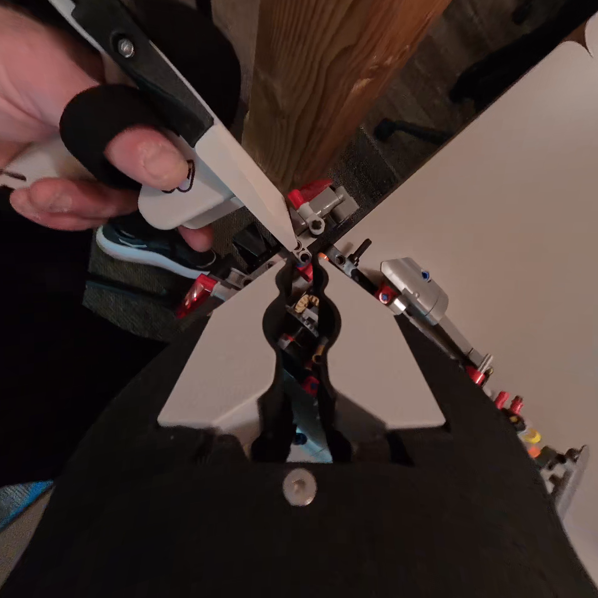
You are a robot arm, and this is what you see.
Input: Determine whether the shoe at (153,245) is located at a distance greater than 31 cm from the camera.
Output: yes
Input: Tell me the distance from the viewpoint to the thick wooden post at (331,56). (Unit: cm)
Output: 34.3 cm
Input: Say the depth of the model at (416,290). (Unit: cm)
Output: 15.6 cm
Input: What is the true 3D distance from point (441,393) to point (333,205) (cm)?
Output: 11.2 cm
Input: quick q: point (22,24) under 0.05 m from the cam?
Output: no
